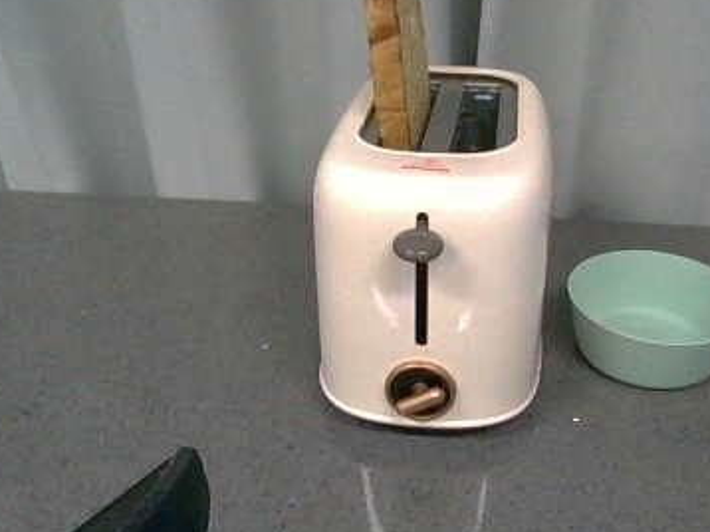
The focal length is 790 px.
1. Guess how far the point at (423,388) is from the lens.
Approximately 43.1 cm.
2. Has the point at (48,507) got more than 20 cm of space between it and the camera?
Yes.
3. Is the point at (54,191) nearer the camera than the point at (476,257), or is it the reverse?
The point at (476,257).
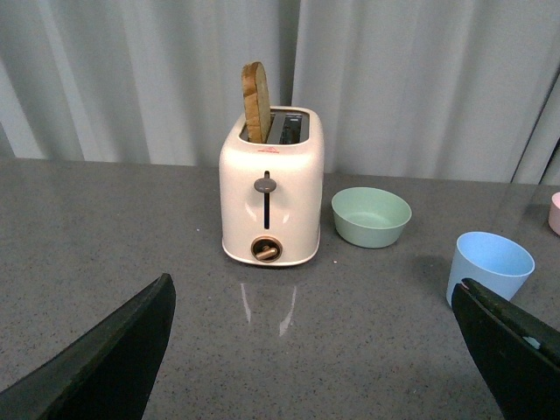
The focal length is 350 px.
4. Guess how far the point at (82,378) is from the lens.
Approximately 6.2 cm.
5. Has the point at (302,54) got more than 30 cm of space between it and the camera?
Yes.
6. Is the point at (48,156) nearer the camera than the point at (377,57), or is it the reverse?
The point at (377,57).
